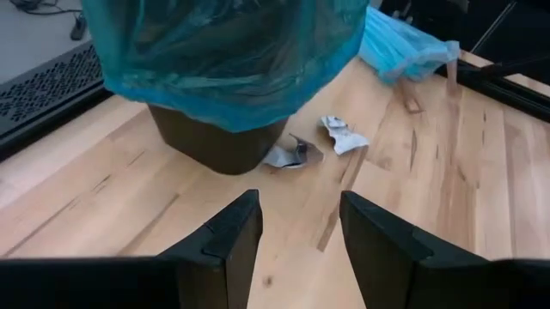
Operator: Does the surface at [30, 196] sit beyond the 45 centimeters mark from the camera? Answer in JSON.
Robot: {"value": false}
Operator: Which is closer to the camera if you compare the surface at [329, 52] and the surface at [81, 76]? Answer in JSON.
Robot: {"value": "surface at [329, 52]"}
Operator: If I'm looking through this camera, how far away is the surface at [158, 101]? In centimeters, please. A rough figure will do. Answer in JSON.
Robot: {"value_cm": 25}
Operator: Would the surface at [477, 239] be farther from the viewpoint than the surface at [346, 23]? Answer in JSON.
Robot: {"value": true}
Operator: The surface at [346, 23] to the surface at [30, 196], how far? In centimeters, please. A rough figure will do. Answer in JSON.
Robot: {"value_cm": 36}
